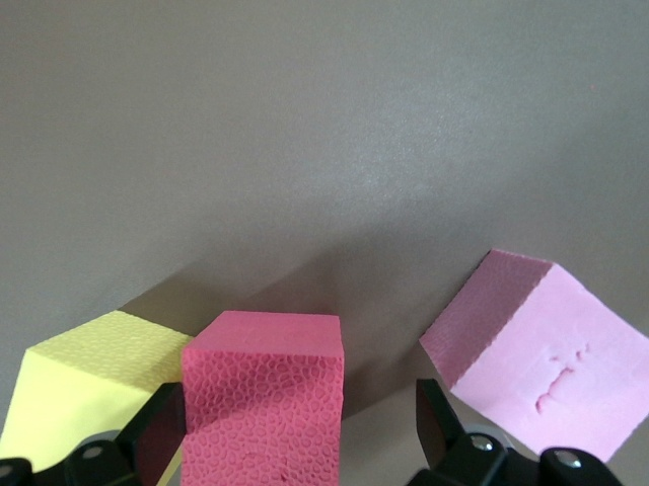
How far are the pincers' tips from the pink block at column 262, row 372? Use cm.
Approx. 3.1 centimetres.
